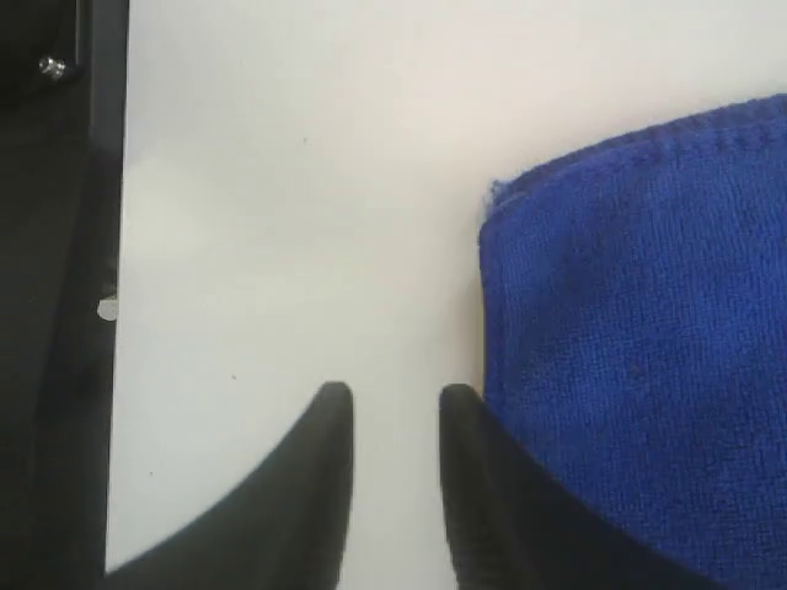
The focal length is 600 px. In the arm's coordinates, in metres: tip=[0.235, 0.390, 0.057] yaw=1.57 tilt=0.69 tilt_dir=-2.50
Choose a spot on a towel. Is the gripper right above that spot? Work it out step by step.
Towel: at (640, 320)
Where the gripper would land: (469, 426)
Gap right in the image ≈ 0.043 m
Gap up in the image ≈ 0.027 m
Image right, in the arm's axes = (cos(yaw), sin(yaw)) = (cos(1.57), sin(1.57)) = (0.001, 1.000)
Image up, in the arm's axes = (-sin(yaw), cos(yaw)) = (-1.000, 0.001)
Move = gap right · image right + gap up · image up = 0.043 · (0.001, 1.000) + 0.027 · (-1.000, 0.001) = (-0.027, 0.043) m
New position = tip + move = (0.235, 0.390) + (-0.027, 0.043) = (0.208, 0.433) m
Distance to move = √((-0.027)² + 0.043²) = 0.051 m
Lined up (within 0.02 m)? 0.051 ≥ 0.02, so no
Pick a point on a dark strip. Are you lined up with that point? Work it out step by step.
Dark strip: at (49, 309)
Where the gripper would land: (469, 426)
Gap right in the image ≈ -0.183 m
Gap up in the image ≈ 0.038 m
Image right, in the arm's axes = (cos(yaw), sin(yaw)) = (cos(1.57), sin(1.57)) = (0.001, 1.000)
Image up, in the arm's axes = (-sin(yaw), cos(yaw)) = (-1.000, 0.001)
Move = gap right · image right + gap up · image up = -0.183 · (0.001, 1.000) + 0.038 · (-1.000, 0.001) = (-0.038, -0.183) m
New position = tip + move = (0.235, 0.390) + (-0.038, -0.183) = (0.197, 0.207) m
Distance to move = √((-0.038)² + (-0.183)²) = 0.187 m
Lined up (within 0.02 m)? 0.187 ≥ 0.02, so no
